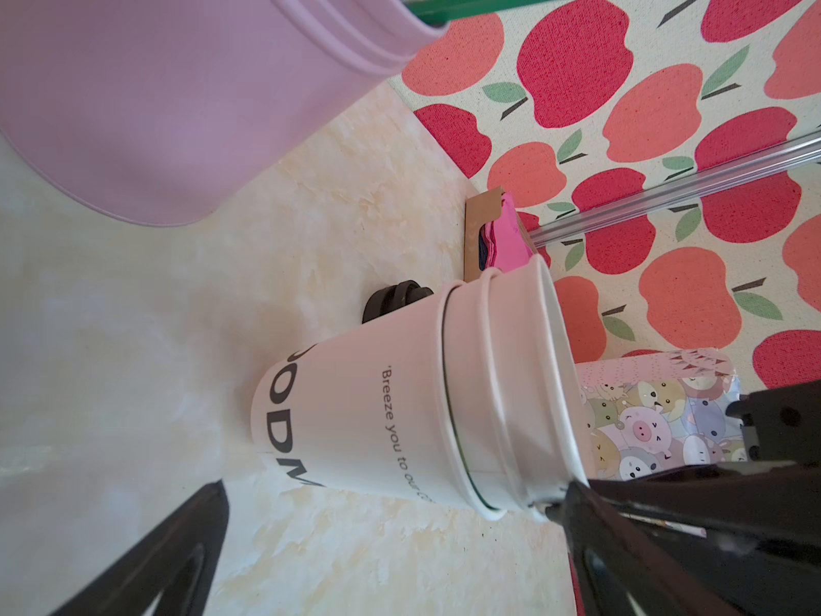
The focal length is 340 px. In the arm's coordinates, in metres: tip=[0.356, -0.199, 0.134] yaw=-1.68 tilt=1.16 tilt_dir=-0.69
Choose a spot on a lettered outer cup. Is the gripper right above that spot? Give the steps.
Lettered outer cup: pixel (334, 416)
Where the gripper would land: (183, 485)
Gap right in the picture ~ 0.015 m
Gap up in the picture ~ 0.024 m
Picture right, in the arm's axes = (cos(yaw), sin(yaw)) = (cos(-1.68), sin(-1.68)) = (-0.109, -0.994)
Picture up, in the arm's axes = (-sin(yaw), cos(yaw)) = (0.994, -0.109)
Move = gap right * picture right + gap up * picture up = 0.015 * (-0.109, -0.994) + 0.024 * (0.994, -0.109) = (0.022, -0.018) m
Target = tip + move = (0.356, -0.199) + (0.022, -0.018) = (0.378, -0.217) m
Length of the move = sqrt(0.022**2 + (-0.018)**2) = 0.028 m
Lined up (within 0.02 m)? 0.028 >= 0.02, so no
